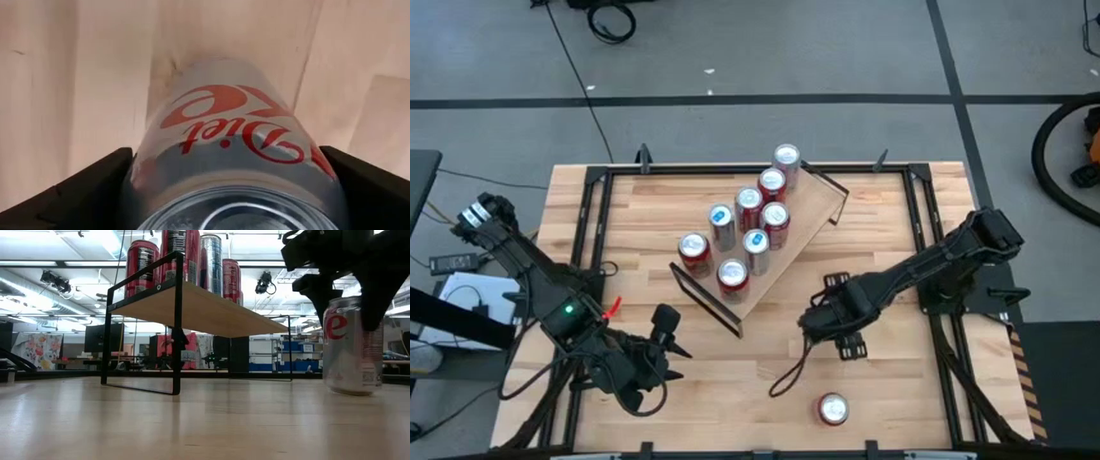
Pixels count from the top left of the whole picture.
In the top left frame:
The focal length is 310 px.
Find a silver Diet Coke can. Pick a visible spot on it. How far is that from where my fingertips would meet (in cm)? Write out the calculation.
Where the fingertips would meet: at (229, 158), depth ≈ 10.9 cm
Silver Diet Coke can: at (229, 151), depth ≈ 7.6 cm
Forward = object depth - fingertip depth = 7.6 - 10.9 = -3.3 cm
Right of the fingertips ≈ -0.3 cm
Down from the fingertips ≈ -0.7 cm
Distance = √(forward² + right² + down²) = √((-3.3)² + (-0.3)² + (-0.7)²) = 3.4 cm
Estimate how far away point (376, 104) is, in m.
0.20
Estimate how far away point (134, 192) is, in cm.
7.9
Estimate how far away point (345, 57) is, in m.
0.19
